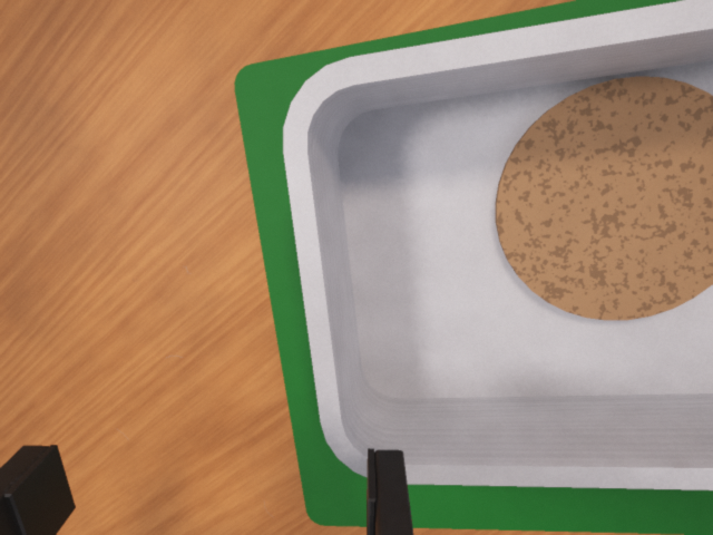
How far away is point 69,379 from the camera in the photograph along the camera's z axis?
219 mm

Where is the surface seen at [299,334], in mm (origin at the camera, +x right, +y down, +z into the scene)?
(-26, 30, 190)

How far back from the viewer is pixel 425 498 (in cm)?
19.6

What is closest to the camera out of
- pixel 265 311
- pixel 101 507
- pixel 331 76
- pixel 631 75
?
pixel 331 76

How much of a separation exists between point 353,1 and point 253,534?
0.253 m

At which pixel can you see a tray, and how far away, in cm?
(447,283), 17.1 cm

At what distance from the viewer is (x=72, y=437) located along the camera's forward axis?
227 mm

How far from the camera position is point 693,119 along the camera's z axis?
0.142m

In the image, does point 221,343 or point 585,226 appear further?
point 221,343

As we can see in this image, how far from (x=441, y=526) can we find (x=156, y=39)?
0.821ft

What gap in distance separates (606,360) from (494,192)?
0.264ft

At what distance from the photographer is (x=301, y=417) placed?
7.82 inches

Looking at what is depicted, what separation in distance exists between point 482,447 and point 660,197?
10.7 cm

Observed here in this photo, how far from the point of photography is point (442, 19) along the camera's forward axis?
157 mm

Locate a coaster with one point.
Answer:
[613, 200]

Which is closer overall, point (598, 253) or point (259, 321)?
point (598, 253)

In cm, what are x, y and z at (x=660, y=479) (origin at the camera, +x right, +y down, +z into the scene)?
(9.2, 6.4, 12.8)

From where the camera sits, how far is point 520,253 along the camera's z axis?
0.160m

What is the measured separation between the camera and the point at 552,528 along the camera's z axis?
189 mm
